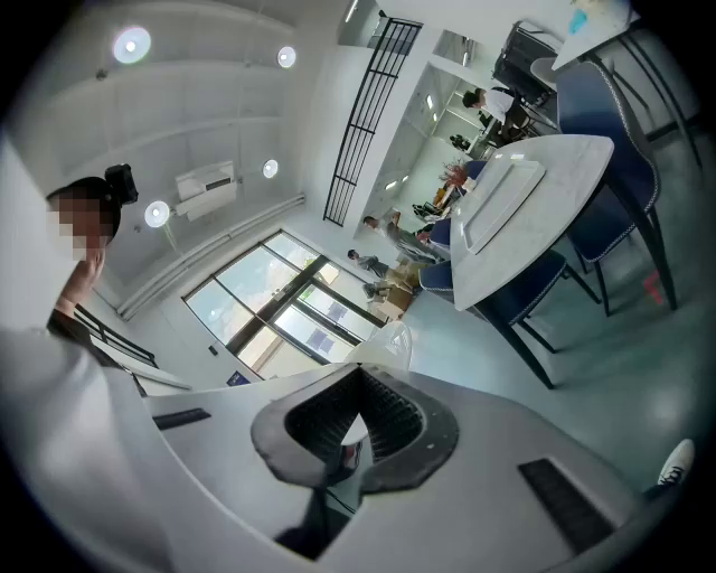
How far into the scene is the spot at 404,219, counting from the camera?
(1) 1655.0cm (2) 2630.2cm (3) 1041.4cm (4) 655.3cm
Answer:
(4) 655.3cm
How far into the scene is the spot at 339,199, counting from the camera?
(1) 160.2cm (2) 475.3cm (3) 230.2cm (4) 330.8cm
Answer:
(2) 475.3cm
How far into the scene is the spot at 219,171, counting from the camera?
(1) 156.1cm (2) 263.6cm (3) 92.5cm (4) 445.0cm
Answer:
(2) 263.6cm
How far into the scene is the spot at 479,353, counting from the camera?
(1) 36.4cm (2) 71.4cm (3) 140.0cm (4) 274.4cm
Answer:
(3) 140.0cm
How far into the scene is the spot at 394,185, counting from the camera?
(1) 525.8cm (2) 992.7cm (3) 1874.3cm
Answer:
(1) 525.8cm
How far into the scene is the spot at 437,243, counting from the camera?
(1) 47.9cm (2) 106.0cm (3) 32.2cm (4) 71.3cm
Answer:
(2) 106.0cm
